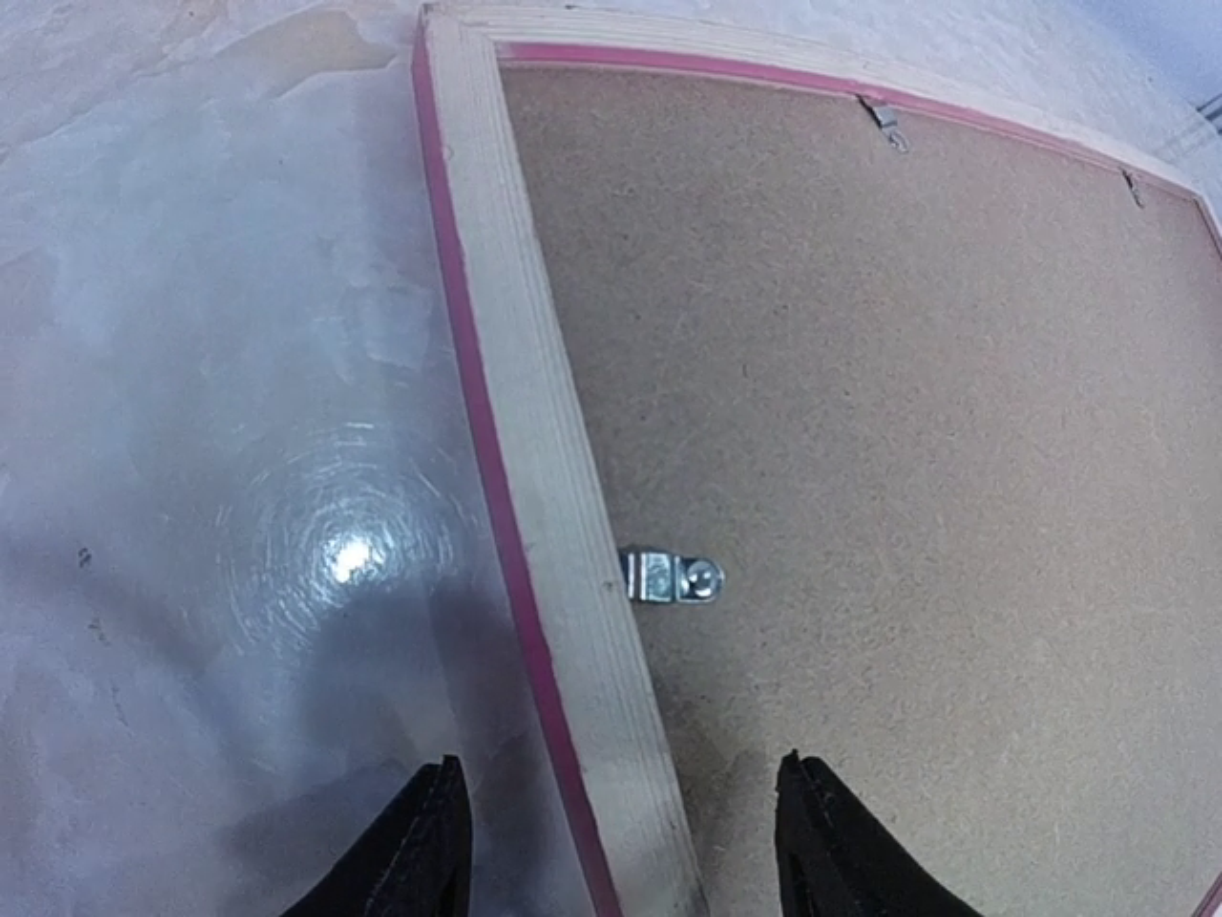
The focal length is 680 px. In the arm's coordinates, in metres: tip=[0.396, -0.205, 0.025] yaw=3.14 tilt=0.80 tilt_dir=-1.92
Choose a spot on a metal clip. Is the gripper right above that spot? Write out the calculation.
Metal clip: pixel (659, 577)
Going straight down, the gripper lands at: (620, 793)
Gap right in the image ≈ 0.008 m
Gap up in the image ≈ 0.034 m
Image right, in the arm's axes = (cos(yaw), sin(yaw)) = (cos(3.14), sin(3.14)) = (-1.000, 0.002)
Image up, in the arm's axes = (-sin(yaw), cos(yaw)) = (-0.002, -1.000)
Move = gap right · image right + gap up · image up = 0.008 · (-1.000, 0.002) + 0.034 · (-0.002, -1.000) = (-0.008, -0.034) m
Target = tip + move = (0.396, -0.205) + (-0.008, -0.034) = (0.388, -0.239) m
Distance to move = √((-0.008)² + (-0.034)²) = 0.035 m
Lined up (within 0.02 m)? 0.035 ≥ 0.02, so no
